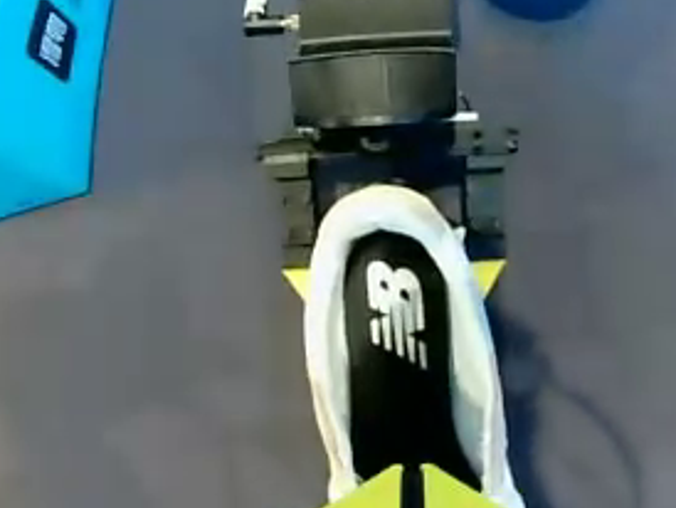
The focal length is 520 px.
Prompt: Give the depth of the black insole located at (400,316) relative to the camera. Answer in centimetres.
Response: That's 28.3 cm.

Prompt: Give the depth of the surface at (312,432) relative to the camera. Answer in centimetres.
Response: That's 32.0 cm.

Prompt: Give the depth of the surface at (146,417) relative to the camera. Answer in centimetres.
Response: That's 34.3 cm.

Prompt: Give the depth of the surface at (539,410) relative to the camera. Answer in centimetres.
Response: That's 29.5 cm.

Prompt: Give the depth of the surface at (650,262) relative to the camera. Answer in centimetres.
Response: That's 29.6 cm.

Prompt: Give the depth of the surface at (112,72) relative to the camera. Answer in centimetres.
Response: That's 40.3 cm.

